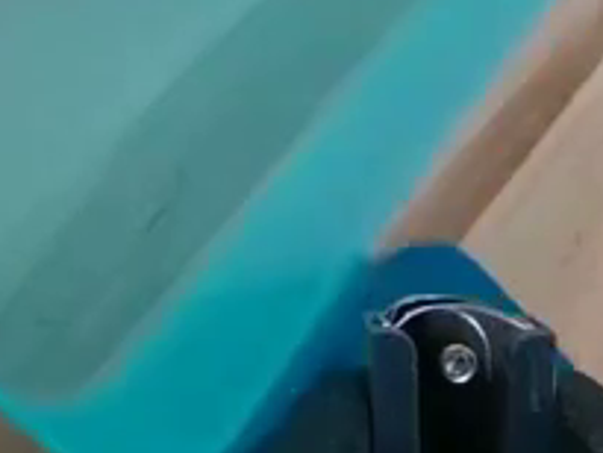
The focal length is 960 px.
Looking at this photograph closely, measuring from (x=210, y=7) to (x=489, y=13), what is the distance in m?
0.091

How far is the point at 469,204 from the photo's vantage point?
0.277 metres

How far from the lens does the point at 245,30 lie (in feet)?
0.821

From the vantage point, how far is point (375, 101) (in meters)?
0.265

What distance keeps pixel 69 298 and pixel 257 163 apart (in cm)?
5.9

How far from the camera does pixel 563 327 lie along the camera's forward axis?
28.8 centimetres

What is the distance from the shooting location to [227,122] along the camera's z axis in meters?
0.244

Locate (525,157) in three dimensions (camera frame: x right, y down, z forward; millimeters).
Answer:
(69, -21, 289)

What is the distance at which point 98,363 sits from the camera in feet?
0.727

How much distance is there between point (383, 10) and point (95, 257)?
109 mm

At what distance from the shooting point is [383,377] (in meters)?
0.092

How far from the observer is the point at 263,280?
0.785ft

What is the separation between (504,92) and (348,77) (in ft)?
0.180

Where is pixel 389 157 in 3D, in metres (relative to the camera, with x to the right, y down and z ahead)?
(0.025, -0.019, 0.266)

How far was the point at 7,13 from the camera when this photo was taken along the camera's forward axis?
223 mm

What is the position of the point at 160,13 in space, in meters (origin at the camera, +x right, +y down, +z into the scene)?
(-0.034, -0.052, 0.240)
